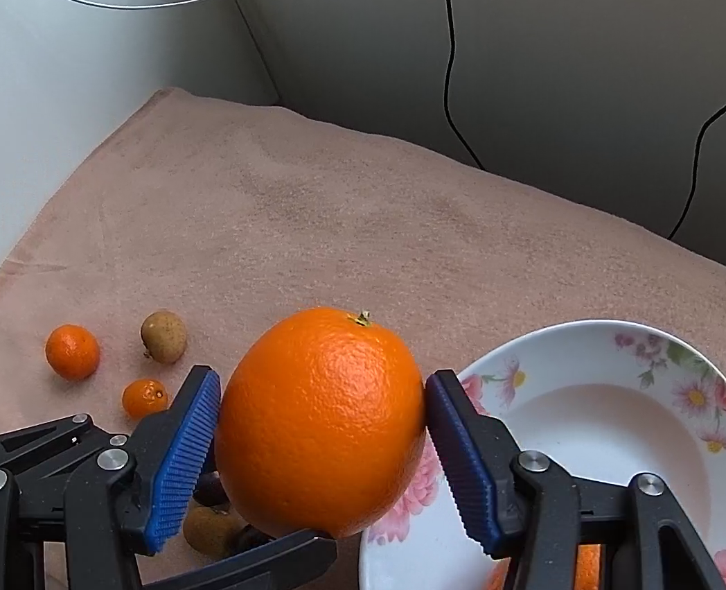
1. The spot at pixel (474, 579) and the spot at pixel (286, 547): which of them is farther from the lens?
the spot at pixel (474, 579)
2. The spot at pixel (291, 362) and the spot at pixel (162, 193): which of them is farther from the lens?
the spot at pixel (162, 193)
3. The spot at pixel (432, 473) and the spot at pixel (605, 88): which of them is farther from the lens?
the spot at pixel (605, 88)
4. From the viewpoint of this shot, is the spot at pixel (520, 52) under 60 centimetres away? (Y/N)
Y
